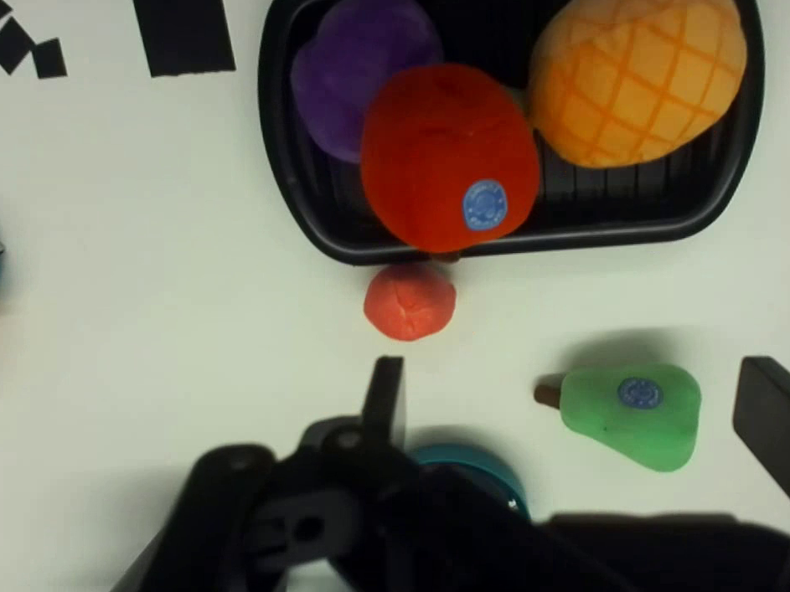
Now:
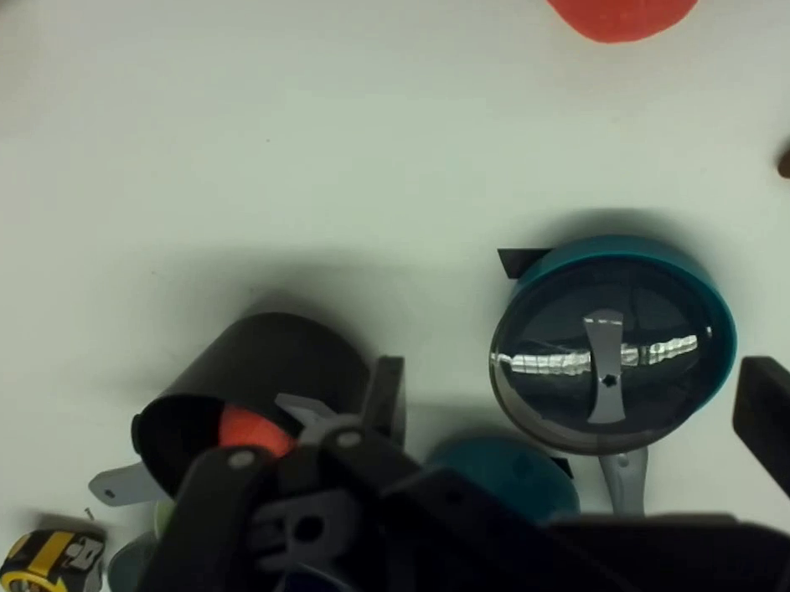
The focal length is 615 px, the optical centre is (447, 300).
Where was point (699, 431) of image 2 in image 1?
hidden
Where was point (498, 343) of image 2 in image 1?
hidden
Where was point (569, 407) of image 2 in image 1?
hidden
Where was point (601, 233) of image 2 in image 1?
[432, 442]
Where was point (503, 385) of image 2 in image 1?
hidden
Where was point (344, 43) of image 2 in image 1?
[242, 333]
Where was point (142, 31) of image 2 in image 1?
[99, 330]
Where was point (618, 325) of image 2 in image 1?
hidden
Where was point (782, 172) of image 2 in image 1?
[536, 399]
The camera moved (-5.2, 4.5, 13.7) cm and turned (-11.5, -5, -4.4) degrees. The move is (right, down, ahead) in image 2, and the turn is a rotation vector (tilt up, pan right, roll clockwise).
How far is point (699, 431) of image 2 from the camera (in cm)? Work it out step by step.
Same point in image 1: hidden, so can't triangulate
Depth by eye ≈ 35.8 cm
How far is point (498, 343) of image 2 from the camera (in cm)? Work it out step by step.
Same point in image 1: hidden, so can't triangulate
Depth by eye ≈ 30.2 cm
